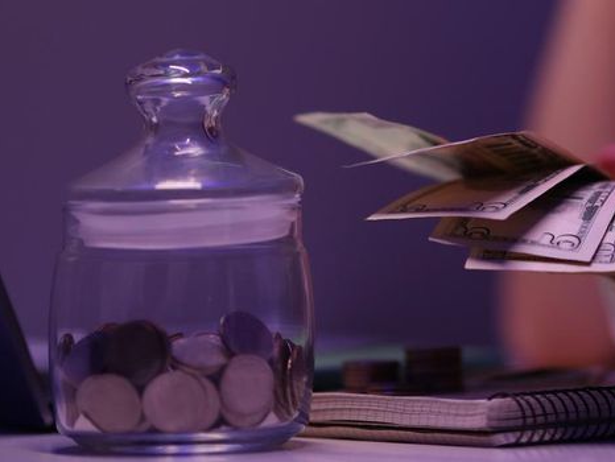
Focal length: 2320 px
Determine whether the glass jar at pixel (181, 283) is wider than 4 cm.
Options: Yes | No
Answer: Yes
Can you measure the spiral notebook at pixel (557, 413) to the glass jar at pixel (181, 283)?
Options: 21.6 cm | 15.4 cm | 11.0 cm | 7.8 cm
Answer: 15.4 cm
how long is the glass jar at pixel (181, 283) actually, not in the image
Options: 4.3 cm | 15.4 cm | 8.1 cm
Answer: 15.4 cm
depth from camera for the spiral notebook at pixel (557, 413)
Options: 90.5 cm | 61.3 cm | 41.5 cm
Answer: 90.5 cm
